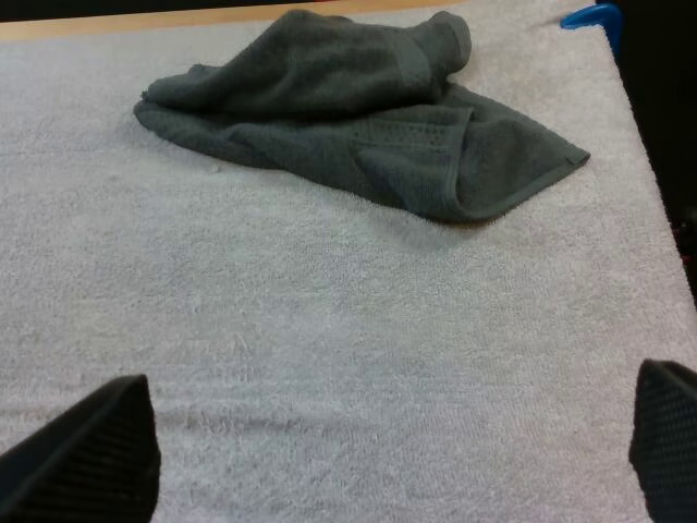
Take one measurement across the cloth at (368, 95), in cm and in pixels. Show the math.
Physical size ≈ 27.1 cm
Endpoints: (236, 57), (586, 158)
Size in the image = √((586 − 236)² + (158 − 57)²) = 364 px
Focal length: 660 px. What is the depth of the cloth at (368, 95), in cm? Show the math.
Distance = focal length × physical size / size in the image = 660 × 27.1 / 364 = 49.1 cm
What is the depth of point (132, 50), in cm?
64.5
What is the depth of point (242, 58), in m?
0.51
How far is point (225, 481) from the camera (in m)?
0.35
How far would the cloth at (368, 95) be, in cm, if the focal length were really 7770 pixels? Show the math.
Distance = focal length × physical size / size in the image = 7770 × 27.1 / 364 = 578.5 cm
